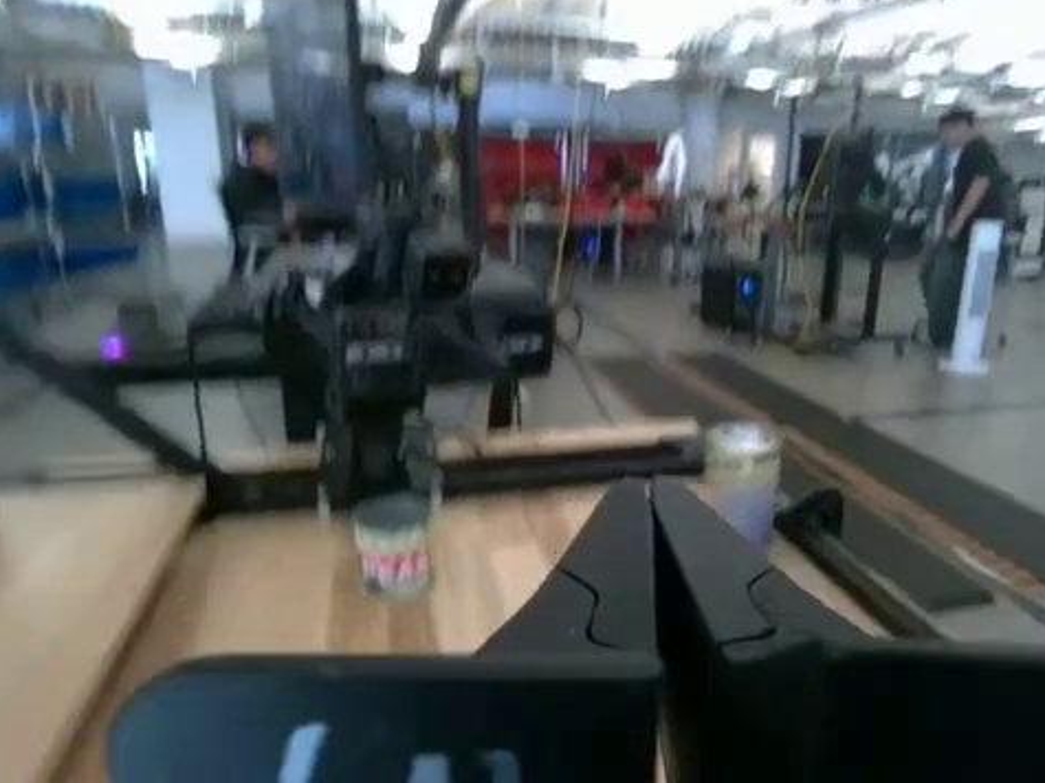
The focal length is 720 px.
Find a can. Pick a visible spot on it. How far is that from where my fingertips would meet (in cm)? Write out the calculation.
Where the fingertips would meet: at (631, 515), depth: about 10.9 cm
Can: at (740, 451), depth: about 61.5 cm
Forward = object depth - fingertip depth = 61.5 - 10.9 = 50.6 cm
Right of the fingertips: about 14.3 cm
Down from the fingertips: about 3.2 cm
Distance = sqrt(forward^2 + right^2 + down^2) = sqrt(50.6^2 + 14.3^2 + 3.2^2) = 52.7 cm
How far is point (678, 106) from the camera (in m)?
4.779
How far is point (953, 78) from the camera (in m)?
4.727
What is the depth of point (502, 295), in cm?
58.7
